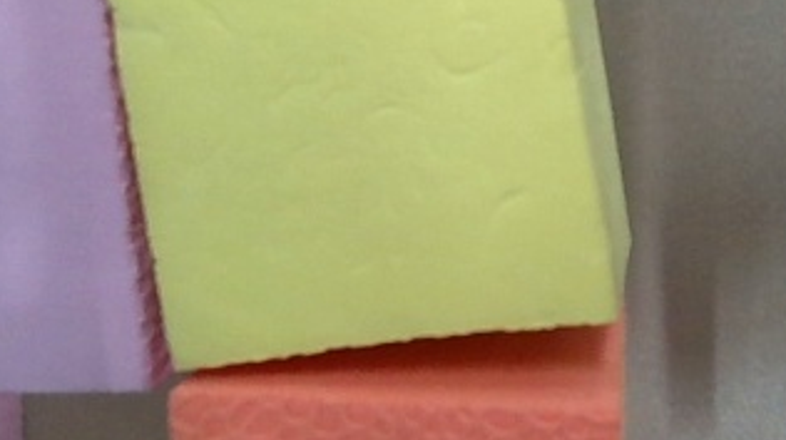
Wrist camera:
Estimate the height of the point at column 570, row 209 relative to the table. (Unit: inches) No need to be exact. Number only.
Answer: 2
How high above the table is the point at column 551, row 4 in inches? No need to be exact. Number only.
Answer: 2
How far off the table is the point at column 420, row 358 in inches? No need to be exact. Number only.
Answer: 2
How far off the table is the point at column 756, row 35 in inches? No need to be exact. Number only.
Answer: 0
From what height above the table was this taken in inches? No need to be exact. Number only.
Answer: 7
